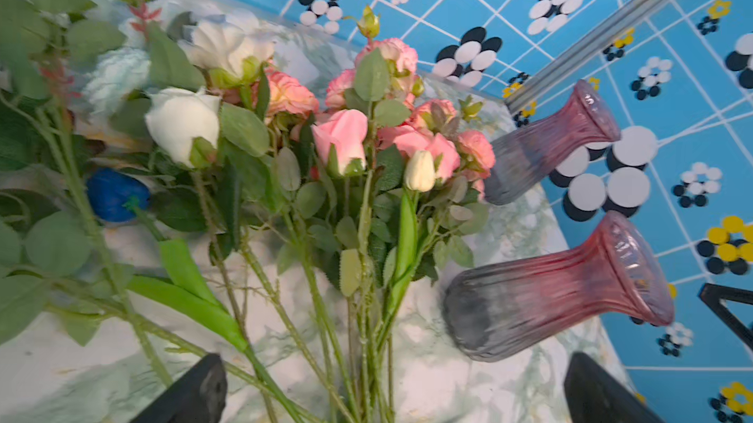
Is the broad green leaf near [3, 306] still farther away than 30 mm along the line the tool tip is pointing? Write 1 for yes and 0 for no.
1
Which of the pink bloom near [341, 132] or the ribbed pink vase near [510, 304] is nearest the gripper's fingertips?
the pink bloom
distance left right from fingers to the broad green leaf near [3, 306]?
205 mm left
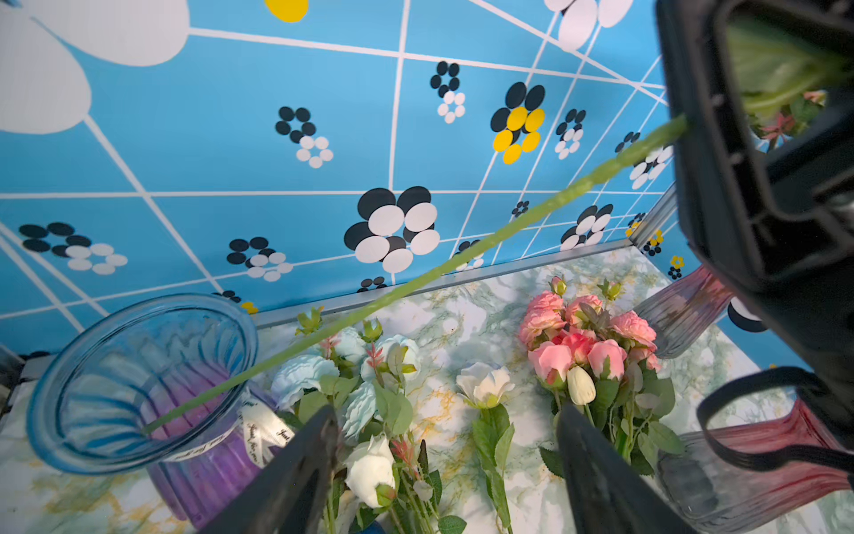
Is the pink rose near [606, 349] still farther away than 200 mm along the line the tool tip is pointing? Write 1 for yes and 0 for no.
1
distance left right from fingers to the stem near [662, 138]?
70 mm right
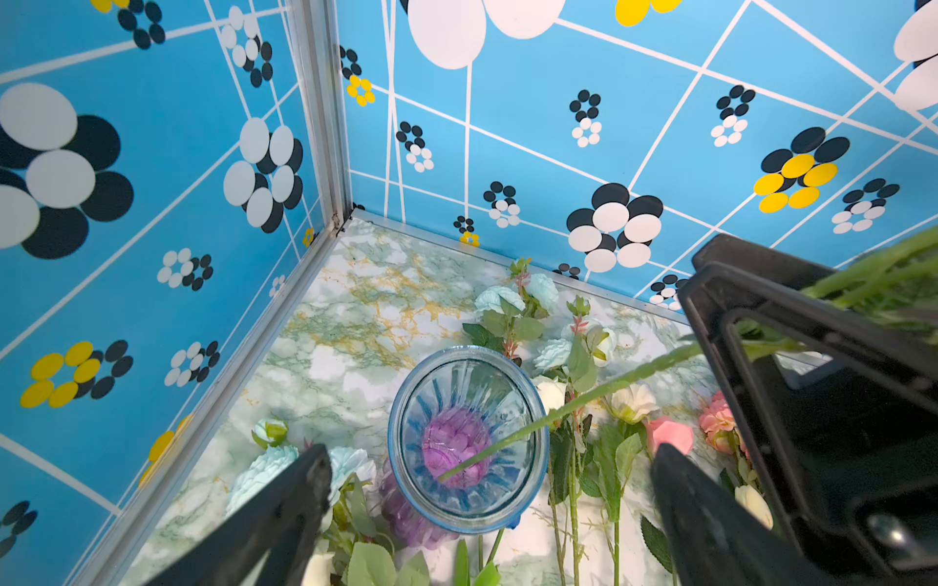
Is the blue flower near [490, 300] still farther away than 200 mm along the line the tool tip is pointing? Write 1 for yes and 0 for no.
1
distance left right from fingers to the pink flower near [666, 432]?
237 mm right
